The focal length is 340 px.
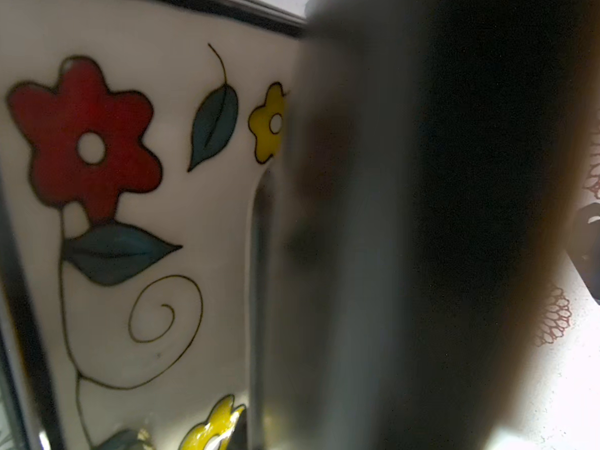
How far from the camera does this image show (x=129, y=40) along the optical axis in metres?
0.087

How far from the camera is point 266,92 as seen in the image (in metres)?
0.138

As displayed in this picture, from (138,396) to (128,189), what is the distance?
6.9 centimetres

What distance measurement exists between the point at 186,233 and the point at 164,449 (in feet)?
0.276

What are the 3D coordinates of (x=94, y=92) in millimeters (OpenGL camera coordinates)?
(-53, 32, -85)

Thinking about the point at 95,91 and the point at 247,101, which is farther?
the point at 247,101

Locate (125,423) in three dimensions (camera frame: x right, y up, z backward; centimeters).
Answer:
(-6.0, -6.3, -11.3)

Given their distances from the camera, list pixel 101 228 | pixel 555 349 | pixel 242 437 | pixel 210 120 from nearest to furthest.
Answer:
pixel 242 437 → pixel 101 228 → pixel 210 120 → pixel 555 349

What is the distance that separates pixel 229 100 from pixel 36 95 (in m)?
0.062

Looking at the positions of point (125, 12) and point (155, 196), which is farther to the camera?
point (155, 196)

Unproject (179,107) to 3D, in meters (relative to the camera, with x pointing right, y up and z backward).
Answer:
(-0.039, 0.035, -0.108)

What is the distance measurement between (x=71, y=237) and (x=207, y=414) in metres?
0.103

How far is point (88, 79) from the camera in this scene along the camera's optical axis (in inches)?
3.25

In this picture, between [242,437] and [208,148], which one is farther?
[208,148]

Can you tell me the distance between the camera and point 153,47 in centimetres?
9.4

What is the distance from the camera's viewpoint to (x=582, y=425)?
2.603 ft

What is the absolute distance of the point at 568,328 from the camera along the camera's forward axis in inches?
30.98

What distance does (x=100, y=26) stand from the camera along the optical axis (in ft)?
0.264

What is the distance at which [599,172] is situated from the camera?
28.73 inches

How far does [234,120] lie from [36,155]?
2.69 inches

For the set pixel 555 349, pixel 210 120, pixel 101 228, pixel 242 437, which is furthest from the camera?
pixel 555 349

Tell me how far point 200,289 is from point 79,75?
0.264 feet

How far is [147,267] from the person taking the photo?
0.112 m
